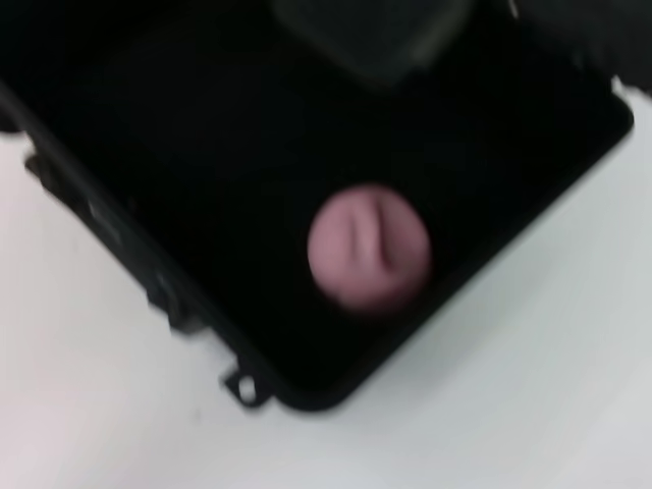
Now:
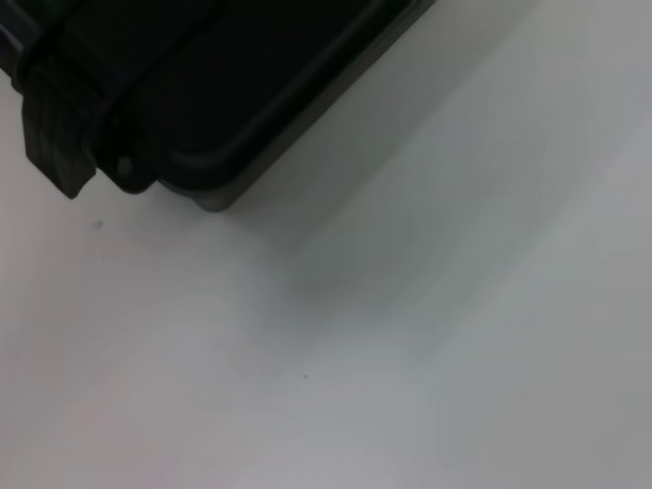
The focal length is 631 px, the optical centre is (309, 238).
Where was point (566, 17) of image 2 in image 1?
[635, 237]
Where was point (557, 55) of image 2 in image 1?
[629, 271]
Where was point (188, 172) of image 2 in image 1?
[301, 400]
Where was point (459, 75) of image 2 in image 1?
[536, 288]
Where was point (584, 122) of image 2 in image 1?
out of view
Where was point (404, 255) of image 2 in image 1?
[487, 461]
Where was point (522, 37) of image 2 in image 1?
[593, 254]
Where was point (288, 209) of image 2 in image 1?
[374, 410]
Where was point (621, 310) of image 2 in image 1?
out of view
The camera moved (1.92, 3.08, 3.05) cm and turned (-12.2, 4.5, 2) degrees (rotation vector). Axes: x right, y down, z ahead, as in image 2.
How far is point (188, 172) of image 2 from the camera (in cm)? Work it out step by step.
Same point in image 1: (301, 400)
Lens distortion: small
With the camera's turn undone = (301, 400) rotated by (12.2, -4.5, -2) degrees = (255, 264)
Parallax in y = 264 - 172 = 92 px
Pixels from centre = 264 - 238 = 26 px
Depth = (focal length · move down - pixels from centre · move ahead) / parallax = (631 · 3.08 - 26 · 3.05) / 92 = (1943.48 - 79.3) / 92 = 1864.18 / 92 = 20.3 cm
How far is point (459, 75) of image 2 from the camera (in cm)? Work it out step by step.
Same point in image 1: (536, 288)
Lens distortion: small
With the camera's turn undone = (536, 288) rotated by (12.2, -4.5, -2) degrees = (482, 146)
Parallax in y = 146 - 75 = 71 px
Pixels from centre = 146 - 238 = -92 px
Depth = (focal length · move down - pixels from centre · move ahead) / parallax = (631 · 3.08 - (-92) · 3.05) / 71 = (1943.48 - (-280.6)) / 71 = 2224.08 / 71 = 31.3 cm
